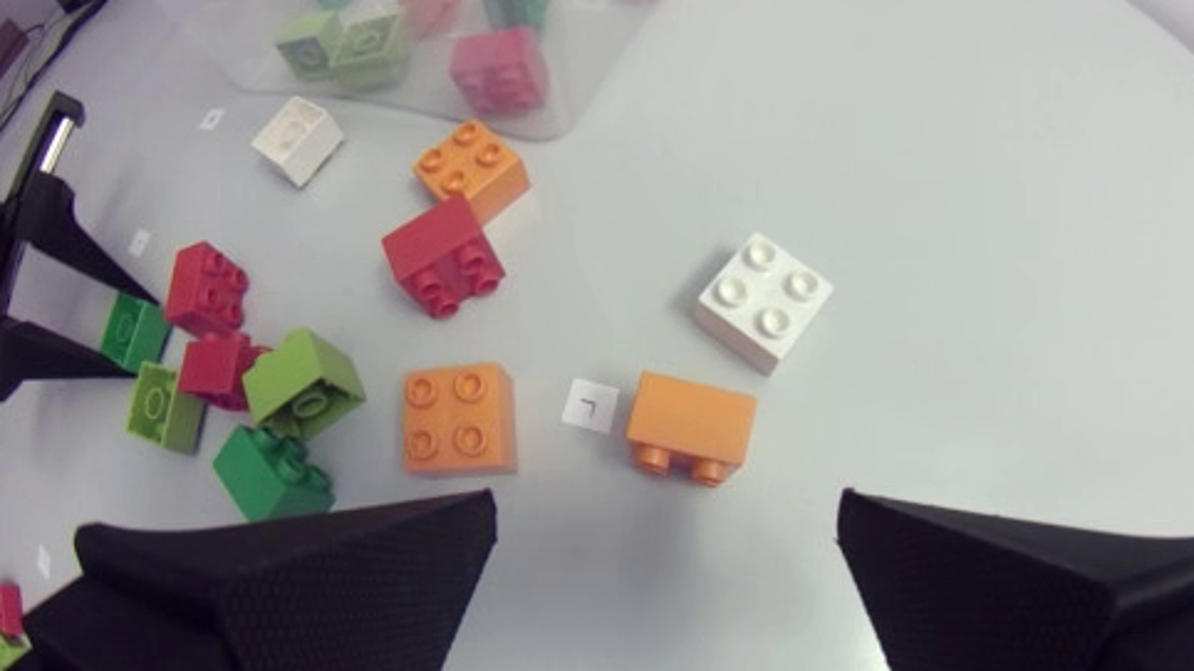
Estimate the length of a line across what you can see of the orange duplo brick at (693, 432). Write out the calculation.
Actual span ≈ 3.2 cm
Opposite edges: (629, 417), (747, 445)
Span in pixels = √((747 - 629)² + (445 - 417)²) = 121 px
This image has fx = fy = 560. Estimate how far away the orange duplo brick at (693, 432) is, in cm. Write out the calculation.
Depth = focal length · actual span / span in pixels = 560 · 3.2 / 121 = 14.8 cm
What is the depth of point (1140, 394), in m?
0.182
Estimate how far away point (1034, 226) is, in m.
0.205
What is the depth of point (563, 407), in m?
0.179
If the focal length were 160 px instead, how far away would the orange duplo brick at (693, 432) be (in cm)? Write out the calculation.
Depth = focal length · actual span / span in pixels = 160 · 3.2 / 121 = 4.2 cm
